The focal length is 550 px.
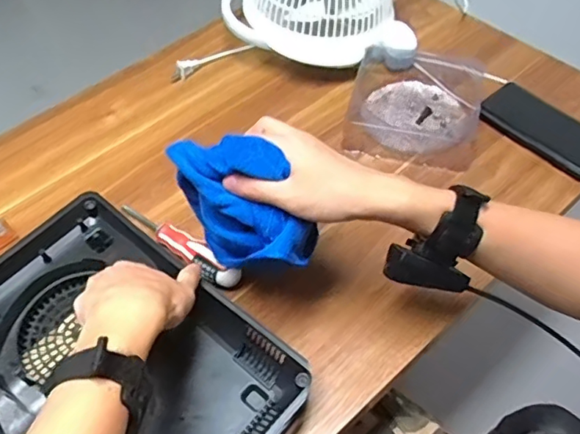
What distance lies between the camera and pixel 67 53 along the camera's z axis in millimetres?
2343

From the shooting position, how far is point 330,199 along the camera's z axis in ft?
1.450

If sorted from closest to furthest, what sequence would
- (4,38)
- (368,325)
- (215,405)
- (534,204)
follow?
(215,405) < (368,325) < (534,204) < (4,38)

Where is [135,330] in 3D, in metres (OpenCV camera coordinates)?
(-0.106, 0.078, 0.376)

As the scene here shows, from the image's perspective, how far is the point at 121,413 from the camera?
33.5cm

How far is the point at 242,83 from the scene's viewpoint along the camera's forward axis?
785 millimetres

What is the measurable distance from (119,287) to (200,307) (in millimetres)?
149

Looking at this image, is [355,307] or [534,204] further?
[534,204]

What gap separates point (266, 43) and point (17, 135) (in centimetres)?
37.7

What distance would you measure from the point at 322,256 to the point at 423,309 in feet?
0.397

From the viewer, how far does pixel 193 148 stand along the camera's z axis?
0.452 m

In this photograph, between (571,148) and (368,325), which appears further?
(571,148)

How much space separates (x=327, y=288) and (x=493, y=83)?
0.411 m

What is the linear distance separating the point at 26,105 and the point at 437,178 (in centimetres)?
210.4

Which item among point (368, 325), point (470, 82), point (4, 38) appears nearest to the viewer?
point (368, 325)

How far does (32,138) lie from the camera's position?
30.51 inches

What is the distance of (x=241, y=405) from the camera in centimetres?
51.7

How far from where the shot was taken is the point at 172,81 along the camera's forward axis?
82.2cm

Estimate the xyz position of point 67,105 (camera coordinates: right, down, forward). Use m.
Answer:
(-0.320, -0.160, 0.794)

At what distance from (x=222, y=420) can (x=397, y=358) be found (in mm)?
185

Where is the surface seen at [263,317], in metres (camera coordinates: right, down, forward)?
(-0.028, 0.107, 0.583)

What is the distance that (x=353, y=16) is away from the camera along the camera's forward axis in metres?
0.790
